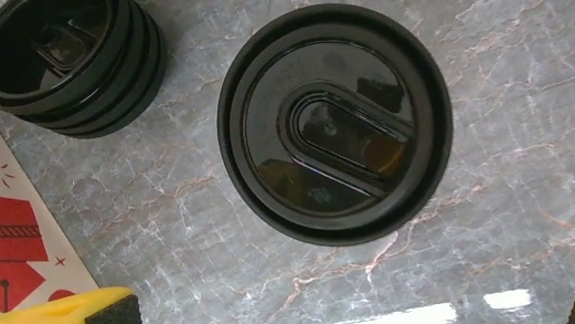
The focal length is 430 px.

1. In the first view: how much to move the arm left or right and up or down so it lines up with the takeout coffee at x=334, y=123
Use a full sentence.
The end effector points straight at the takeout coffee at x=334, y=123 after shifting 0.006 m left and 0.013 m up.
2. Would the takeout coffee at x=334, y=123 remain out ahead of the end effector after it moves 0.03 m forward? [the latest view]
yes
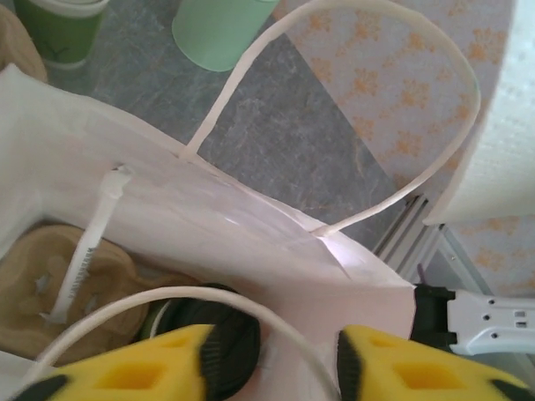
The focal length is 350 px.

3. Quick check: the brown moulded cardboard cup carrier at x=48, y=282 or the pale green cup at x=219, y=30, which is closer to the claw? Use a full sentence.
Out of the brown moulded cardboard cup carrier at x=48, y=282 and the pale green cup at x=219, y=30, the TCP is closer to the brown moulded cardboard cup carrier.
